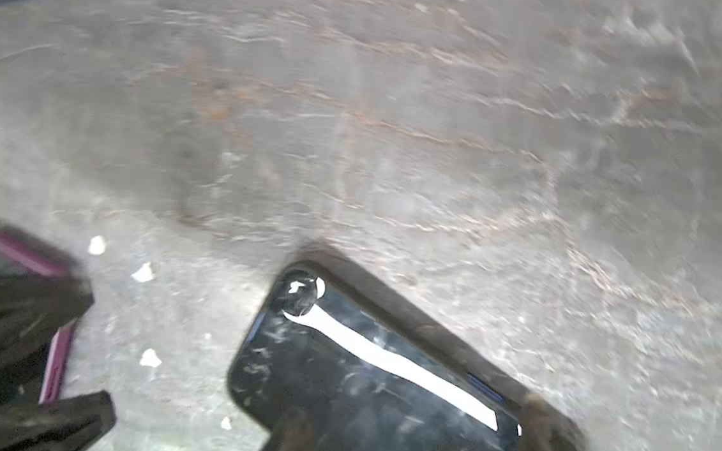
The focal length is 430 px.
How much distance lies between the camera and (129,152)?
22.5 centimetres

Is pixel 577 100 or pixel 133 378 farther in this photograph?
pixel 133 378

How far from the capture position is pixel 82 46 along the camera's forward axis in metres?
0.225

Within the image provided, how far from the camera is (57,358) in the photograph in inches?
9.79

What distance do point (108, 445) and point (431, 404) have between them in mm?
178

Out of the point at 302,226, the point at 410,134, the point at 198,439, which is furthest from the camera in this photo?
the point at 198,439

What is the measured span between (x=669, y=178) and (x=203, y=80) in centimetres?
20.2

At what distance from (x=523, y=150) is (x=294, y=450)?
5.04 inches

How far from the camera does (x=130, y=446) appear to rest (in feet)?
0.823

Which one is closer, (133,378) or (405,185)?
(405,185)

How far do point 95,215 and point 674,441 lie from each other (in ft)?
0.919

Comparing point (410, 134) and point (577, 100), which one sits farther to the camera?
point (410, 134)

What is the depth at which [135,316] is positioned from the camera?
0.238 m

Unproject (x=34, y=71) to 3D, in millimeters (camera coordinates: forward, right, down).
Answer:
(236, -163, -75)

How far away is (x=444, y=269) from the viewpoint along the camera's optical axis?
0.184 meters

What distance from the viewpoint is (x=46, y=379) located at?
0.248m

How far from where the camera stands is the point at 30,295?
152 mm

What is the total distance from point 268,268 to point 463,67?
0.122 metres

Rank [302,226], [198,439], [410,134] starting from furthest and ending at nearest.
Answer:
[198,439], [302,226], [410,134]

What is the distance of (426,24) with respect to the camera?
171 millimetres

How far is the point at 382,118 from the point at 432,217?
0.148 feet

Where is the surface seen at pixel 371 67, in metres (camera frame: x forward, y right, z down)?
(0.181, 0.006, -0.064)

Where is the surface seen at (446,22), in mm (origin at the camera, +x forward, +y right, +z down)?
(168, 36, -78)
